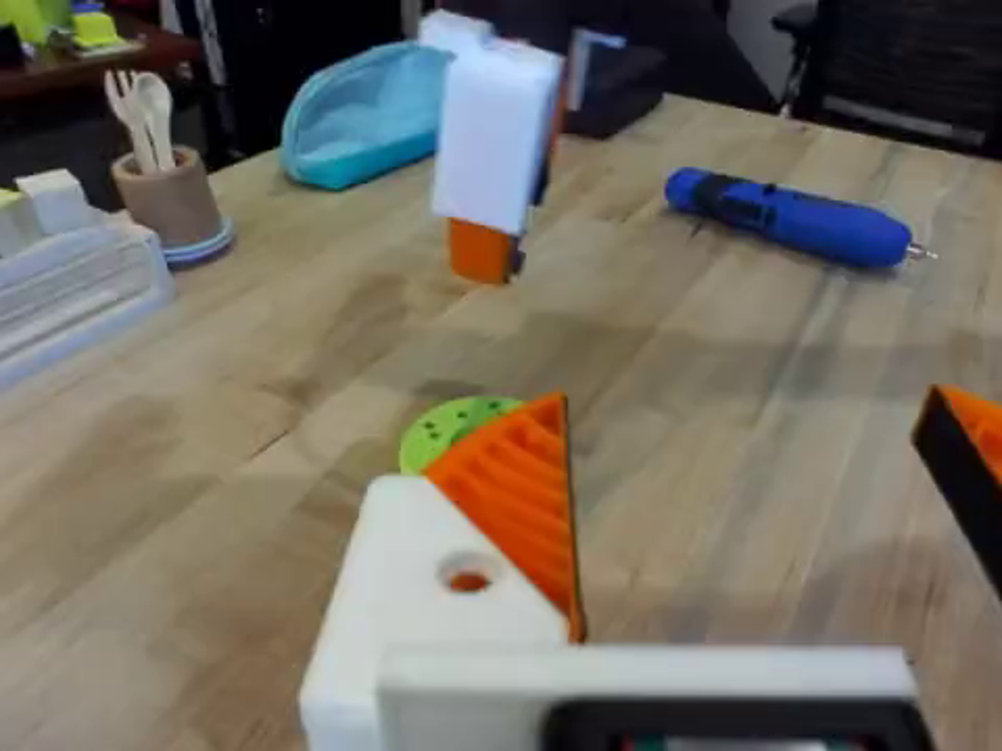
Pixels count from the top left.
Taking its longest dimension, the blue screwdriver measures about 23.1 cm.
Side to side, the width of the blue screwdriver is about 4.6 cm.
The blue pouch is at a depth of 68.6 cm.
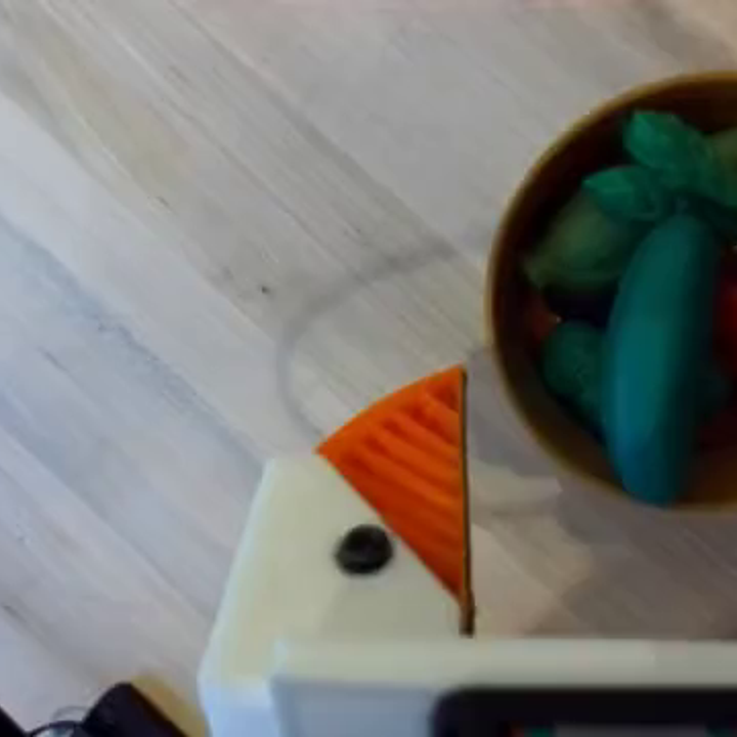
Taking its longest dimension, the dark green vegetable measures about 8.7 cm.
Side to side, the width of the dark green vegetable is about 3.3 cm.
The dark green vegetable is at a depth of 21.5 cm.
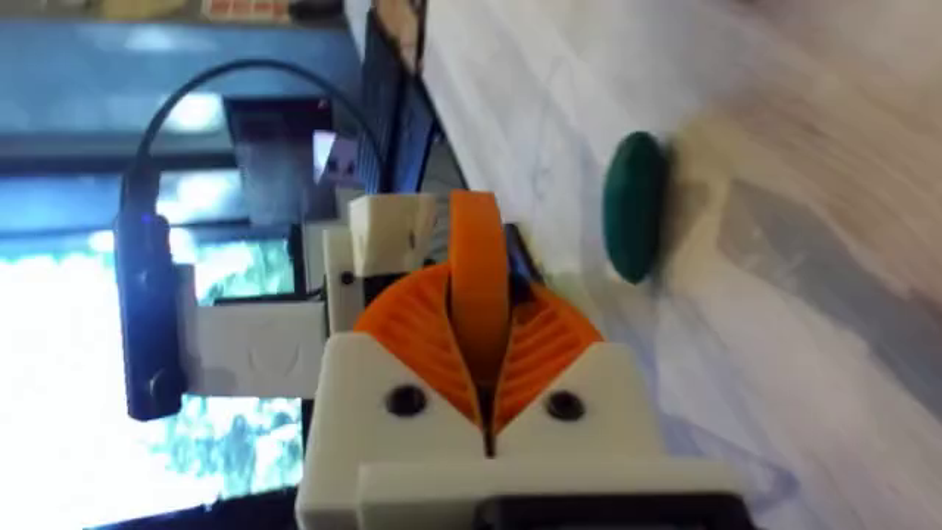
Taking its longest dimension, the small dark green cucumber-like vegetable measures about 8.9 cm.
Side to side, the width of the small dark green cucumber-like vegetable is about 3.7 cm.
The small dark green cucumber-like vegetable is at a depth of 30.8 cm.
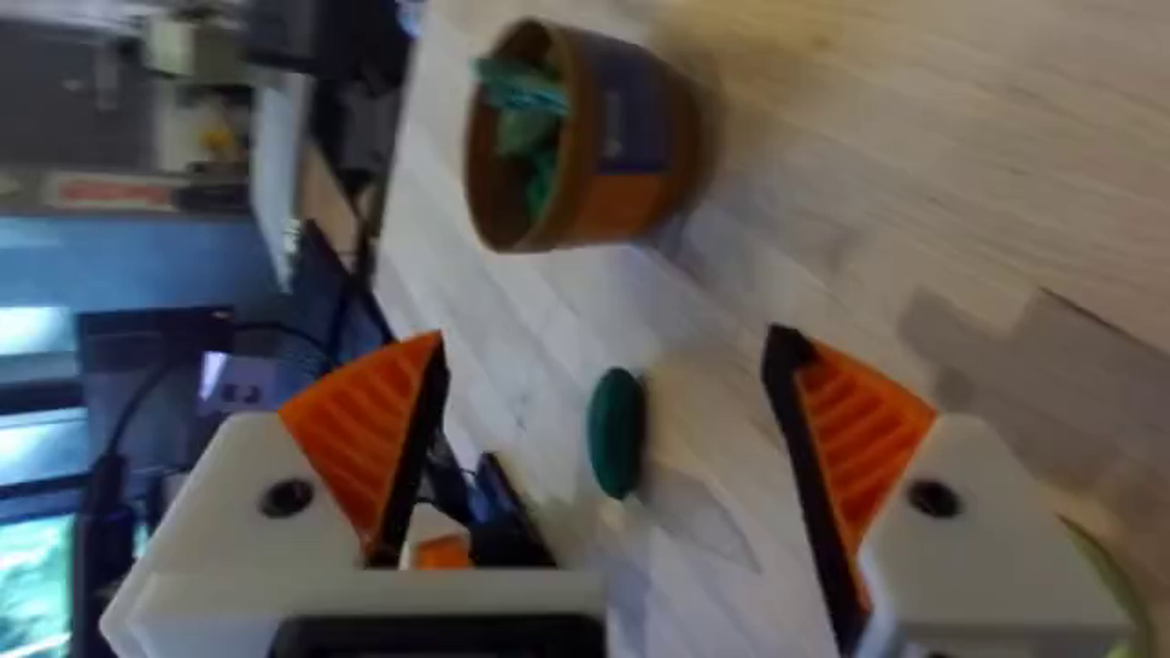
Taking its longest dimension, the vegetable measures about 8.7 cm.
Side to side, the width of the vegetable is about 3.8 cm.
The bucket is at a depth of 35.9 cm.
